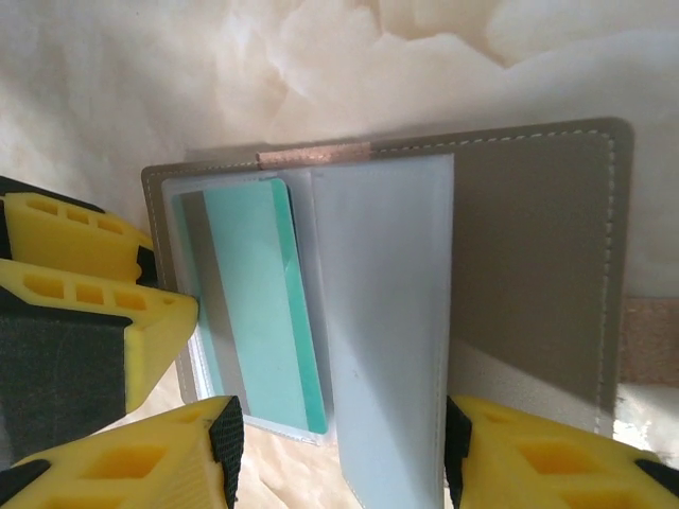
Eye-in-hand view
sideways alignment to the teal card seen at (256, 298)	Left by 2.9 cm.
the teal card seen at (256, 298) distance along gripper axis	5.3 cm.
